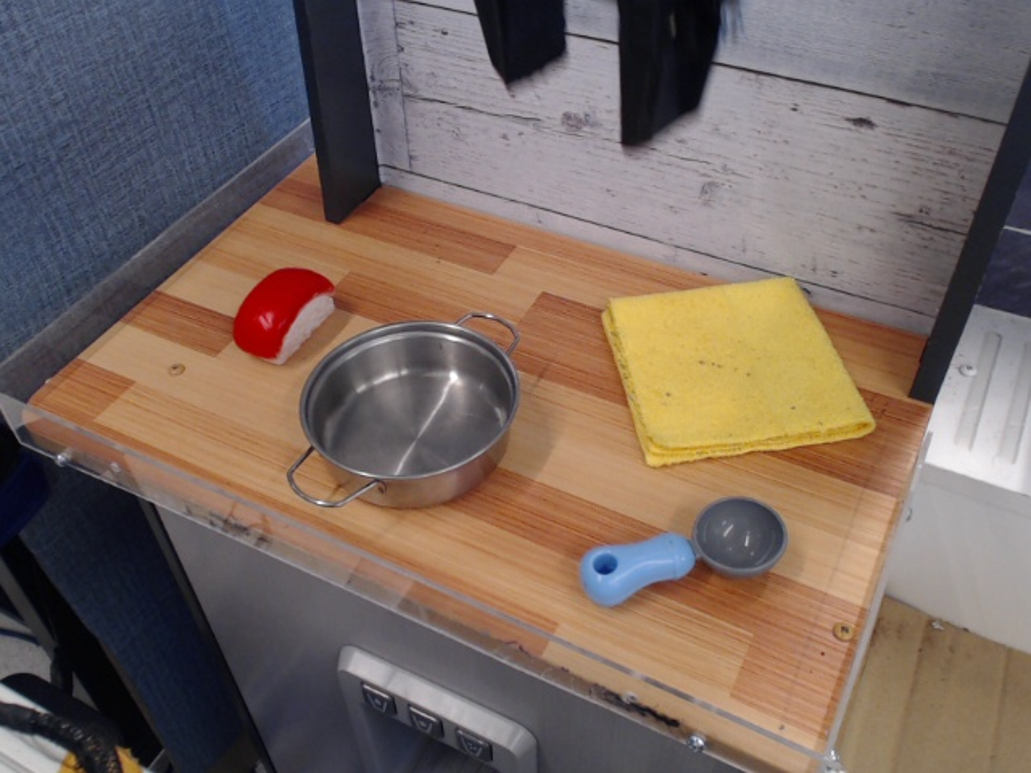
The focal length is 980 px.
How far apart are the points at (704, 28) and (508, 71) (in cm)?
8.1
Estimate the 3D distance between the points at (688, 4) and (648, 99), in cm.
2.7
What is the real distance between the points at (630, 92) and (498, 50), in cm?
5.8
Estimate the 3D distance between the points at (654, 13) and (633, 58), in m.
0.016
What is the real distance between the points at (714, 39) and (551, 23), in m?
0.081
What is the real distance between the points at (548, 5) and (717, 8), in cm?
8.2
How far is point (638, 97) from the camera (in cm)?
26.8
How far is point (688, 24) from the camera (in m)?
0.251
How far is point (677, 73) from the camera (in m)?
0.277
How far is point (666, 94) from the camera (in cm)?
27.9
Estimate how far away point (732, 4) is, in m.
0.245
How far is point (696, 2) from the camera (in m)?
0.245
